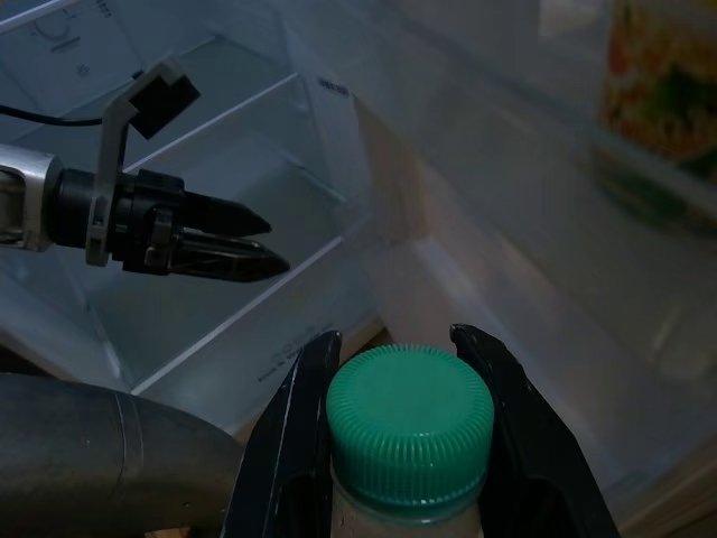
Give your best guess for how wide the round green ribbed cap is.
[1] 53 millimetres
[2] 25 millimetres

[2] 25 millimetres

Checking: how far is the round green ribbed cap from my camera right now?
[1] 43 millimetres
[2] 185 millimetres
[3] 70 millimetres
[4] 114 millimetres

[3] 70 millimetres

